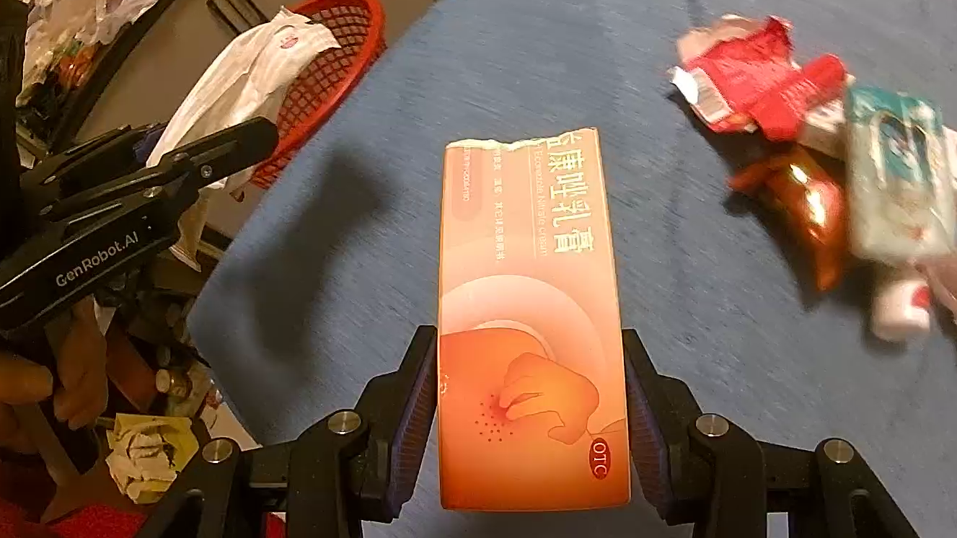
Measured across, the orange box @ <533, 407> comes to 4.2cm.
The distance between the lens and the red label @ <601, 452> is 8.7cm.
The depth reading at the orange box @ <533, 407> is 9.2cm.
